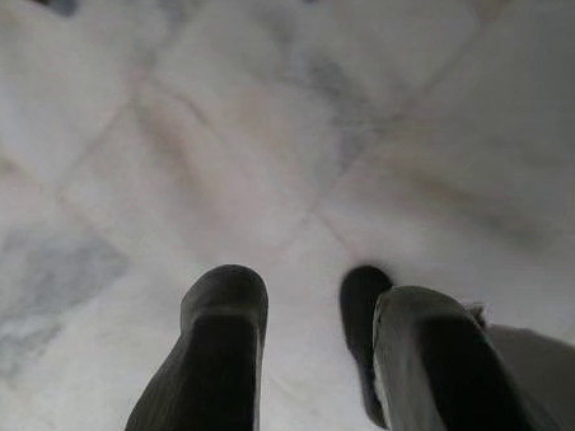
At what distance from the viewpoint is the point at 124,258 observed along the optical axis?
677 mm

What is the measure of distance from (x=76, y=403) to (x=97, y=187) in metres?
0.292

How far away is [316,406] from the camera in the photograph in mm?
649

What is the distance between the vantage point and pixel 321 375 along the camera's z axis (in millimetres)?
649

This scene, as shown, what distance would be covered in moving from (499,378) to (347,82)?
61.0 centimetres

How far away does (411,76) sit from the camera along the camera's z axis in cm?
64.1

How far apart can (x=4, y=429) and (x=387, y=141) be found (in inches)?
25.21

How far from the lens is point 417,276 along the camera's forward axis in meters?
0.641

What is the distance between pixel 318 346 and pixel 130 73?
42.6cm

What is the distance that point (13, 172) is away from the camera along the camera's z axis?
2.274 ft

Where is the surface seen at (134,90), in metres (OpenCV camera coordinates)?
(-0.198, -0.160, 0.674)

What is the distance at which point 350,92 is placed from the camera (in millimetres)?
647

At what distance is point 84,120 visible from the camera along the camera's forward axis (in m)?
0.681

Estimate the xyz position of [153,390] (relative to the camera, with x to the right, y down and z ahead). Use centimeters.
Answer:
(-1.9, 2.5, 7.2)

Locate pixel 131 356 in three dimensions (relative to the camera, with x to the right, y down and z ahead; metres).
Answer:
(-0.206, 0.187, 0.673)

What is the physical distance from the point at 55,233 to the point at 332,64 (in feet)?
1.389

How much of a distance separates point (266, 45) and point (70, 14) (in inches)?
10.46

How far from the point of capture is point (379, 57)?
64.5cm
